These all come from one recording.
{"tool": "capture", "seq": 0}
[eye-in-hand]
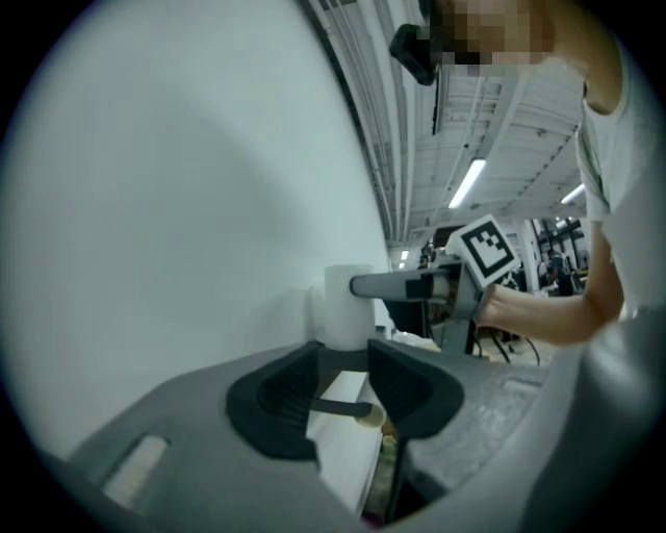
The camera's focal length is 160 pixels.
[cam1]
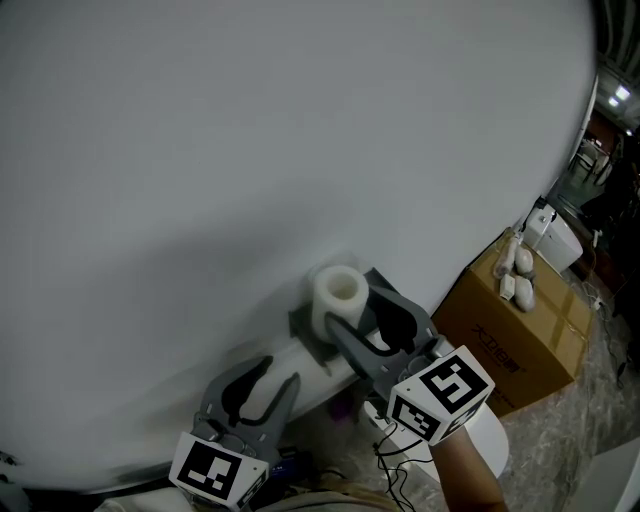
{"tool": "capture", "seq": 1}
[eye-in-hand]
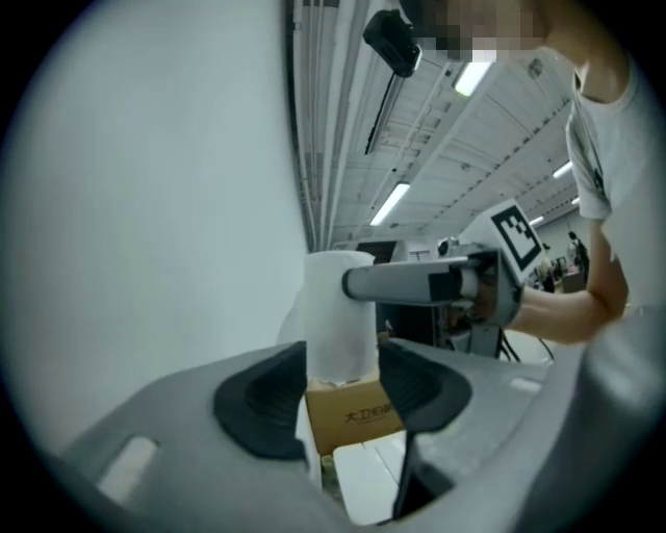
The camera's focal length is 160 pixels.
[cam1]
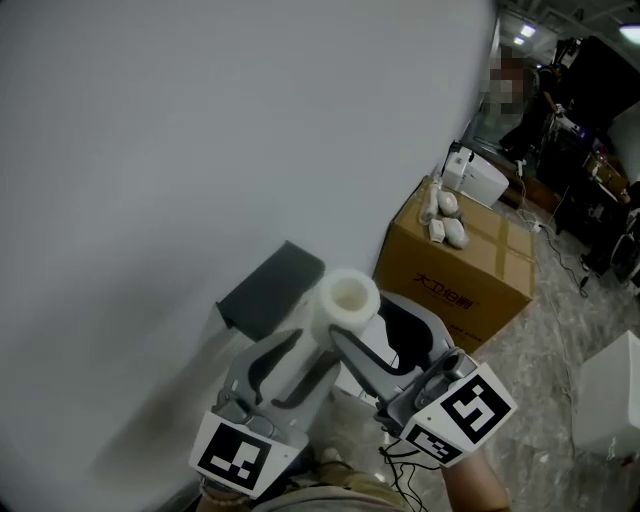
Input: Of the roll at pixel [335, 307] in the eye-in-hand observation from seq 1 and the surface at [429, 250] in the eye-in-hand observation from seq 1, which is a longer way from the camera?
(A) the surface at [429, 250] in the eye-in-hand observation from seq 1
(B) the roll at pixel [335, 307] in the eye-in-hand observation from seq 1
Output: A
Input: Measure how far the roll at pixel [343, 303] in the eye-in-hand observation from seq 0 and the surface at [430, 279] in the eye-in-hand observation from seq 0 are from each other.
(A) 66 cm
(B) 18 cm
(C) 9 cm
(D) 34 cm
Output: C
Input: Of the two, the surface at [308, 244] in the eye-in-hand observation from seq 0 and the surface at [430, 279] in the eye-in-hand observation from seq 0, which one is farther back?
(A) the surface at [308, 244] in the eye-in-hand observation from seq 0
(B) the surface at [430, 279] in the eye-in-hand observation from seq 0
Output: A
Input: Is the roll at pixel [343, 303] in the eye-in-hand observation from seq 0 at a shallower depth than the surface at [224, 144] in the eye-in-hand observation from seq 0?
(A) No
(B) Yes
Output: A
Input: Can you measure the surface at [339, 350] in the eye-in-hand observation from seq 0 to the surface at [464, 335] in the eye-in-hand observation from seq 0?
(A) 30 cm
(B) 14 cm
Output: B
